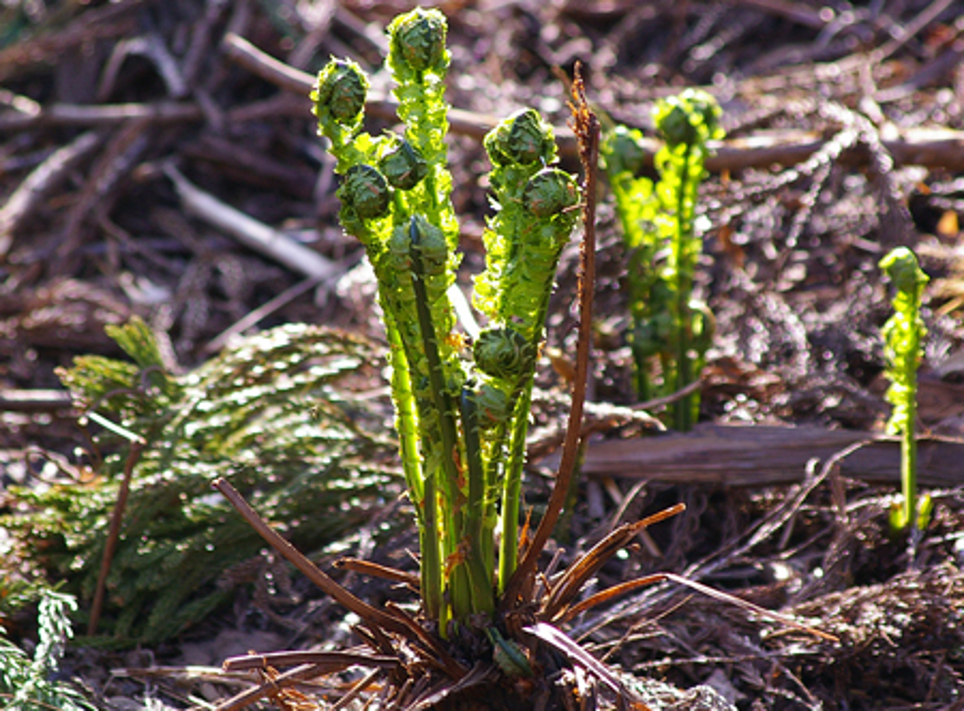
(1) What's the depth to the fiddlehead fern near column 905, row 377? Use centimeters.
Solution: 69.2 cm
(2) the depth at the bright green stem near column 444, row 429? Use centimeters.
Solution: 57.4 cm
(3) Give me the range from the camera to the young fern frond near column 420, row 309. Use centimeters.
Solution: 55.6 cm
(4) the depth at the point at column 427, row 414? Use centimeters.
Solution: 57.6 cm
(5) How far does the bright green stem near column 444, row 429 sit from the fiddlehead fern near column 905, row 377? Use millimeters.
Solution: 253 mm
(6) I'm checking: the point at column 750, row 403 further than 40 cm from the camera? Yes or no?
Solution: yes
